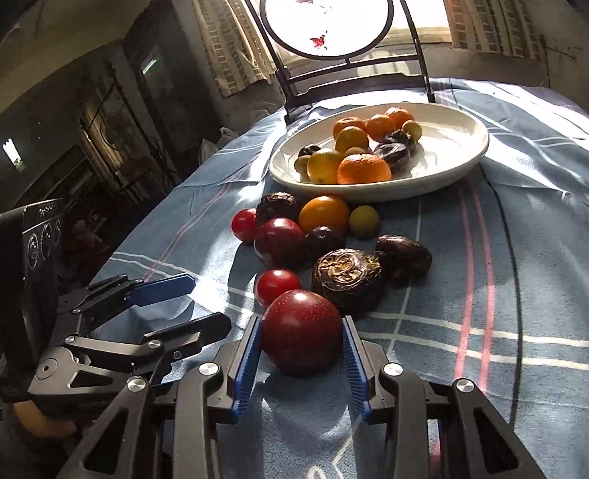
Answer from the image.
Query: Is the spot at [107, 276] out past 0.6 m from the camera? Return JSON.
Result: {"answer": false}
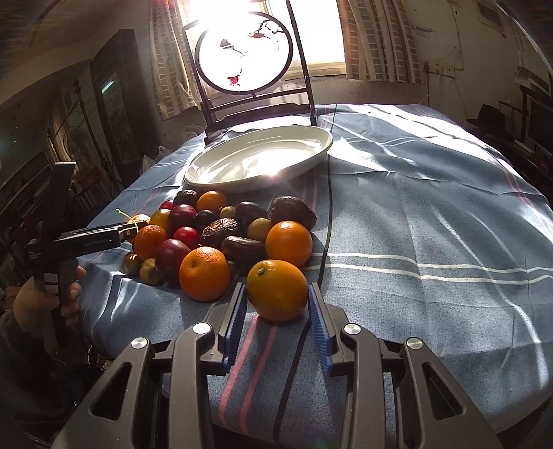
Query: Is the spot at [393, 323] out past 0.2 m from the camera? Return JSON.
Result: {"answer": false}
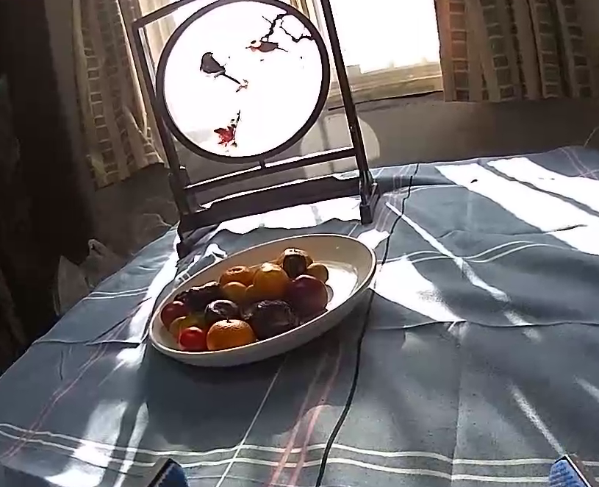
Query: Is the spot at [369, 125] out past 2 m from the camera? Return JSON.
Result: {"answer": false}
